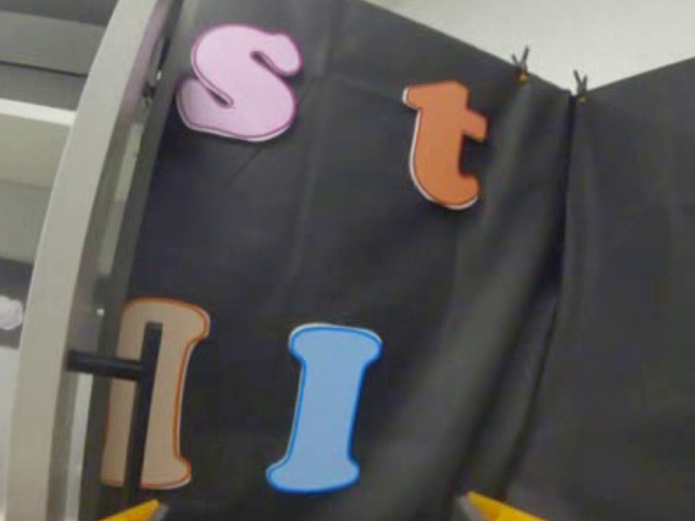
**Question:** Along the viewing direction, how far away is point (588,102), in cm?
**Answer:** The camera sees point (588,102) at a depth of 95.9 centimeters.

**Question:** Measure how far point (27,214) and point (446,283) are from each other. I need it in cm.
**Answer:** distance from point (27,214) to point (446,283) is roughly 63.4 centimeters

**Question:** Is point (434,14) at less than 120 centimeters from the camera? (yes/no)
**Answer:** No.

